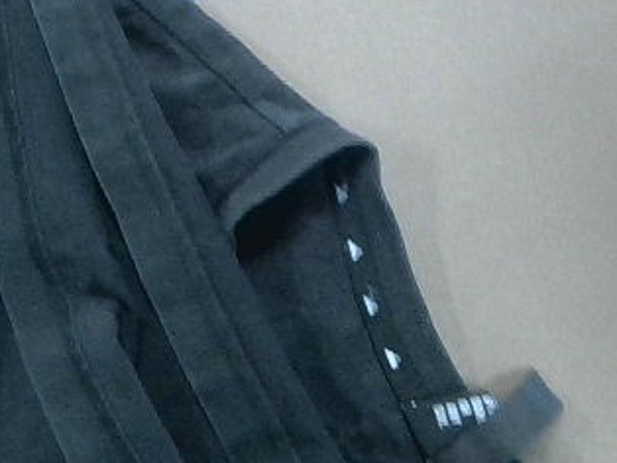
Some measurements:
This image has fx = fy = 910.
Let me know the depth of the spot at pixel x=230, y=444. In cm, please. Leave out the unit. 31.0
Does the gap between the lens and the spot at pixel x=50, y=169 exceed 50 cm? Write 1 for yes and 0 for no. 0
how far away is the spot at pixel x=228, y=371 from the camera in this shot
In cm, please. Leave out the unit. 31.3
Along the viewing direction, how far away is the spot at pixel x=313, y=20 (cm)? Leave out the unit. 34.2
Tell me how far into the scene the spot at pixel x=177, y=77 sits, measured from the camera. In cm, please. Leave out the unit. 33.7
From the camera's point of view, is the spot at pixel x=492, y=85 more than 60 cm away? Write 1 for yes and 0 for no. 0
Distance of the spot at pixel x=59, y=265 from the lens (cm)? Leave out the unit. 32.1
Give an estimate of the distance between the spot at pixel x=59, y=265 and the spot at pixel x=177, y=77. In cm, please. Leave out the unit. 8.2
